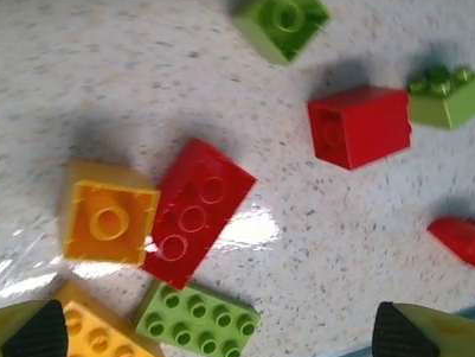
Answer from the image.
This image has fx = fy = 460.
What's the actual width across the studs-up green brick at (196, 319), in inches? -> 1.2 in.
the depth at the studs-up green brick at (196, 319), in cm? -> 23.1 cm.
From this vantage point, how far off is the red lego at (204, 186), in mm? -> 210 mm.
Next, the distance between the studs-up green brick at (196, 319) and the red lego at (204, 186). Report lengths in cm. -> 7.1 cm.
